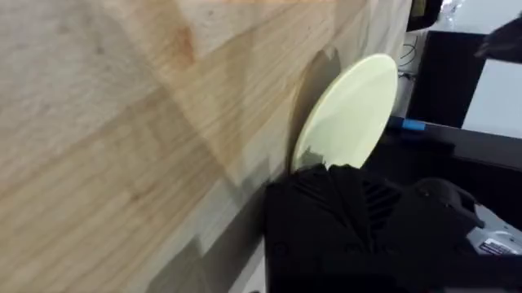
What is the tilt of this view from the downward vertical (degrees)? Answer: 65
